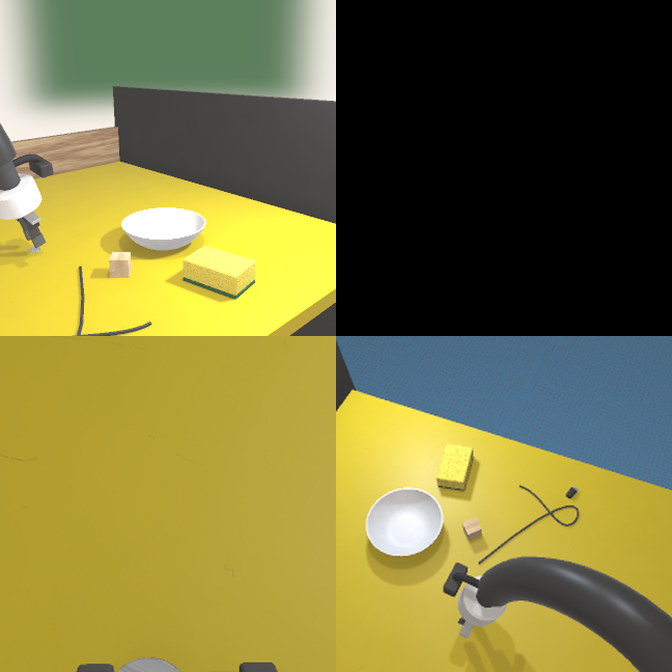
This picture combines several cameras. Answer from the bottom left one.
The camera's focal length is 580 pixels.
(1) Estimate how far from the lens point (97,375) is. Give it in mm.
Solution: Point (97,375) sits about 172mm away.
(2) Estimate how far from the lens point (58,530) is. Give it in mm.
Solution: Point (58,530) sits about 164mm away.
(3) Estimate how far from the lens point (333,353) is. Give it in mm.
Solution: Point (333,353) sits about 165mm away.
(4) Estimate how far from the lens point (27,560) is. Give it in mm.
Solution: Point (27,560) sits about 164mm away.
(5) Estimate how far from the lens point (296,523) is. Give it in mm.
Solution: Point (296,523) sits about 157mm away.
